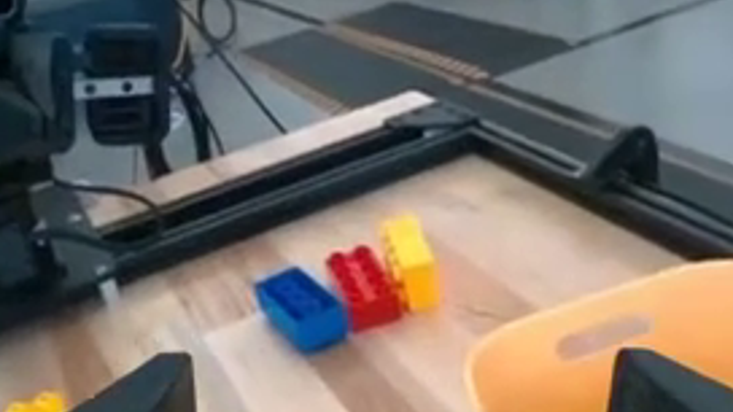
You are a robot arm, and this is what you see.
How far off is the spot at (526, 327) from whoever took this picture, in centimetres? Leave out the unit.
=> 36.0
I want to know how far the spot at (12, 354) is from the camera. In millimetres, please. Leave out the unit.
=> 561
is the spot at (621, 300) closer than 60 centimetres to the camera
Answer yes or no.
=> yes
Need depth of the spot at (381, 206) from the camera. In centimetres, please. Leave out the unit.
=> 66.0
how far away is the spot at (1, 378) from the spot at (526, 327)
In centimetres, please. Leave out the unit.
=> 35.1
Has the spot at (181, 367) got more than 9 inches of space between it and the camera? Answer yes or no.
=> no
